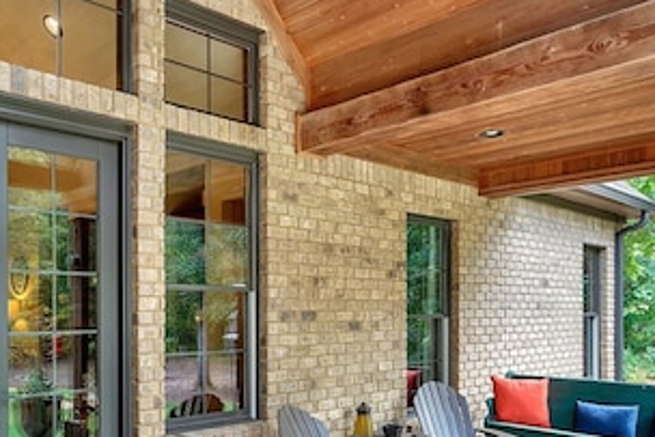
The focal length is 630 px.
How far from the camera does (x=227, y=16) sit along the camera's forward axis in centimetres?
449

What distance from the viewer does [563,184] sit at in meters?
6.52

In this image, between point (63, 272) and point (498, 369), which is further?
point (498, 369)

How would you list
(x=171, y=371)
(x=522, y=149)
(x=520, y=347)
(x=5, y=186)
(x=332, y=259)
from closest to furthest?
(x=5, y=186)
(x=171, y=371)
(x=332, y=259)
(x=522, y=149)
(x=520, y=347)

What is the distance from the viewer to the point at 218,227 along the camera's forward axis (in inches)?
172

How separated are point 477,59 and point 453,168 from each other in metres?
2.49

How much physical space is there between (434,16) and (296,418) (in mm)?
2700

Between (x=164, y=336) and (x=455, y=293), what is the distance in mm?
3545

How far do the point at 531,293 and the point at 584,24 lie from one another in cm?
457

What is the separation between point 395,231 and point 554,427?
95.0 inches

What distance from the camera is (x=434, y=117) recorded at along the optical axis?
14.0 ft

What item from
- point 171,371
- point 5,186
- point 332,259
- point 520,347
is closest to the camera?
point 5,186

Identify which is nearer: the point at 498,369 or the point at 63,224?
the point at 63,224

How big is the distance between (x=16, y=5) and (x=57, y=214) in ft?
3.72

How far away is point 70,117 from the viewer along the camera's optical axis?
3499 mm

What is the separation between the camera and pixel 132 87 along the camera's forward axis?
3819 mm

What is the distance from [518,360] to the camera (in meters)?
7.43

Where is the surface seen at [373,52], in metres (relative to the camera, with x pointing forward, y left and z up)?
(4.67, -0.28, 1.11)

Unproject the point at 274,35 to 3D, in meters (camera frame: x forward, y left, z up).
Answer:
(4.79, 0.41, 1.29)

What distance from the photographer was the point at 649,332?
13747mm

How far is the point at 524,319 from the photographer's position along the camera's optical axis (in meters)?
7.62

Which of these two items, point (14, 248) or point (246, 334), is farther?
point (246, 334)

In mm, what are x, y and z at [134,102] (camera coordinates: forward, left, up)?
(3749, 1152, 677)
